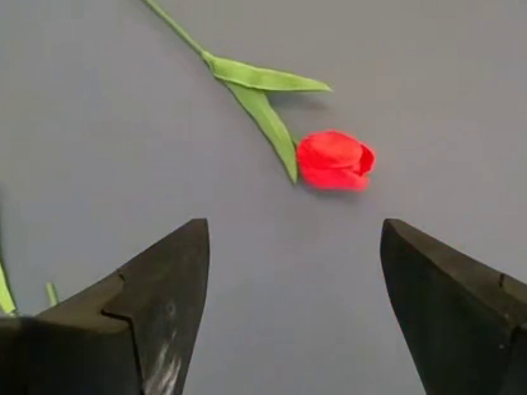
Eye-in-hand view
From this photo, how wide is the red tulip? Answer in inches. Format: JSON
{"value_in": 2}
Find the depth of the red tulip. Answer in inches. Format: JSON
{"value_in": 10}
